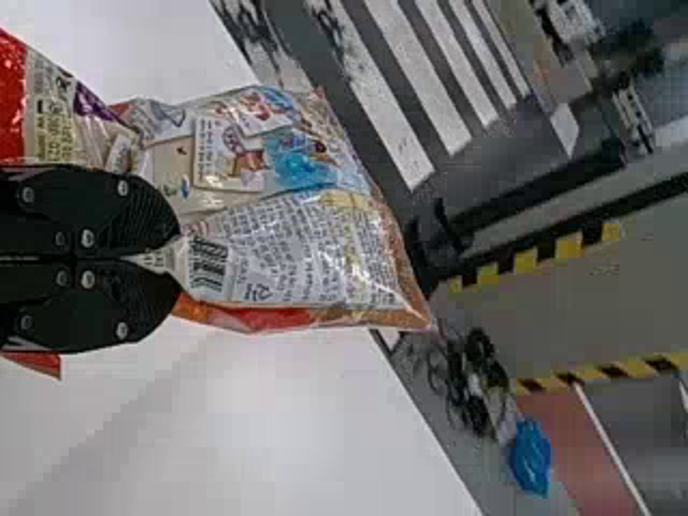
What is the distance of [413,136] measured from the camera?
2.68m

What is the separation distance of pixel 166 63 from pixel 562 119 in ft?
22.95

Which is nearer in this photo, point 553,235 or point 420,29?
point 553,235

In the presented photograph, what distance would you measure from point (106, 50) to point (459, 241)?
7.244ft

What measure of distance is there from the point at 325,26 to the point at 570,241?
1.56 m

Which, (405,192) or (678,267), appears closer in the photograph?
(678,267)

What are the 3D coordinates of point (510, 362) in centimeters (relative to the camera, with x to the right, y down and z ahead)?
(81.4, 51.1, 231.9)

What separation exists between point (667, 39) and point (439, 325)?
12.52m

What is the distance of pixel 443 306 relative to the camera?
88.57 inches

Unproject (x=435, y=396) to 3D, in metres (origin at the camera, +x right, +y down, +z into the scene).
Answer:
(0.370, 0.565, 1.918)

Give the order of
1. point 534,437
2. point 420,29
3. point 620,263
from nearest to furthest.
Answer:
point 620,263, point 534,437, point 420,29

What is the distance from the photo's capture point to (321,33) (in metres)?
2.28

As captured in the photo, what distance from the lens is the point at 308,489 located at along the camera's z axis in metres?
0.42

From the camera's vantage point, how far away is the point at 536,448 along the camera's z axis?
2.21m

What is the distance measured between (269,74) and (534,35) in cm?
537.8

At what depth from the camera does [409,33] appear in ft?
10.48

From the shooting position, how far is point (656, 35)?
11.05 m

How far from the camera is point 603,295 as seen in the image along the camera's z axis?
200.3 centimetres

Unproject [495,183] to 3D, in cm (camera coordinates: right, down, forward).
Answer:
(109.7, -54.1, 343.2)

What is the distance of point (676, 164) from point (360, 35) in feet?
5.50

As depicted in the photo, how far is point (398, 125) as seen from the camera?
2576mm

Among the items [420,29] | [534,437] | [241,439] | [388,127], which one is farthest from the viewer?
[420,29]

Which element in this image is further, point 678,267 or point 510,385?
point 510,385
